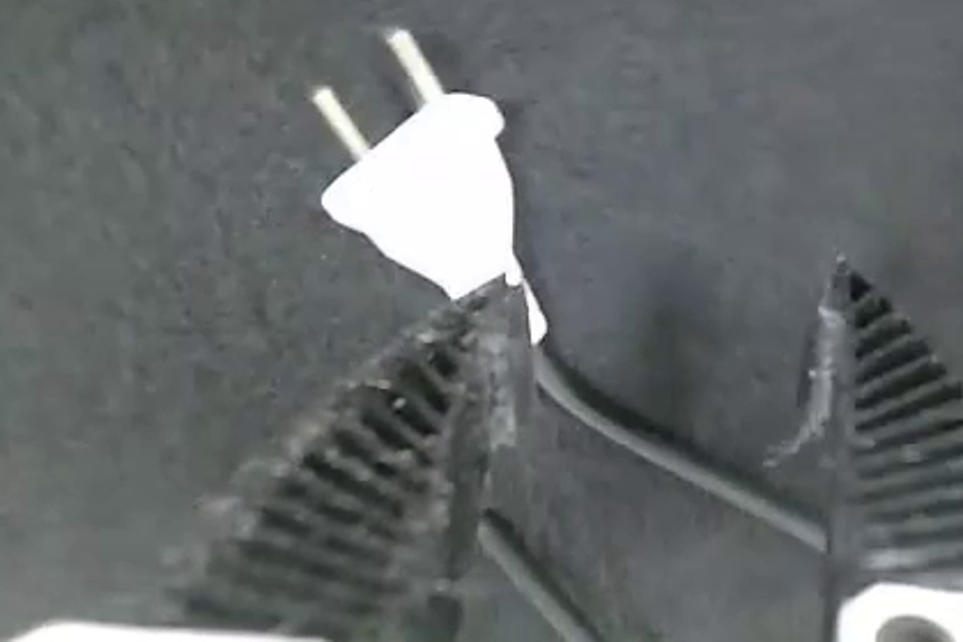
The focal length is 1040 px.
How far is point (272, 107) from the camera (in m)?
0.15
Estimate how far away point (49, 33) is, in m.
0.15
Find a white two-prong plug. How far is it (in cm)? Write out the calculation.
Location: (430, 187)
Edge pixels: (392, 259), (505, 122)
Apparent size = sqrt((505 - 392)^2 + (259 - 122)^2) = 178 px
Actual size: about 2.9 cm
Distance from the camera = focal length * actual size / apparent size = 1040 * 2.9 / 178 = 16.9 cm
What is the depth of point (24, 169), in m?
0.15
